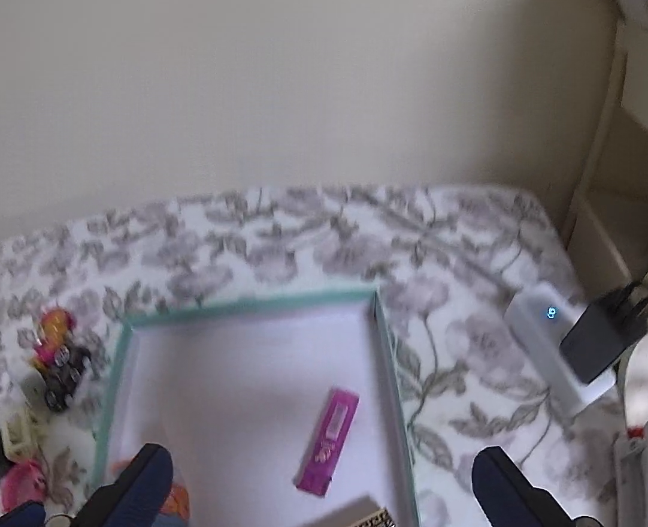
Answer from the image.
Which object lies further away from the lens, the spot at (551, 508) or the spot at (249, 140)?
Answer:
The spot at (249, 140) is farther.
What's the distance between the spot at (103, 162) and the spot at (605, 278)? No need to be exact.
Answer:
That's roughly 69 centimeters.
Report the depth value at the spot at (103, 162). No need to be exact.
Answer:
46 centimeters or so.
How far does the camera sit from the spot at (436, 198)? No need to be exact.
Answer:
Roughly 44 centimeters from the viewpoint.
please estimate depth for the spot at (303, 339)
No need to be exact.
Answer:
About 31 centimeters.
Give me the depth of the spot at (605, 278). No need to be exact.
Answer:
It's 37 centimeters away.
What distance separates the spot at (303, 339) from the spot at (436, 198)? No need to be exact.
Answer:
About 25 centimeters apart.
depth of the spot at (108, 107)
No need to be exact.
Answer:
Depth: 41 centimeters.
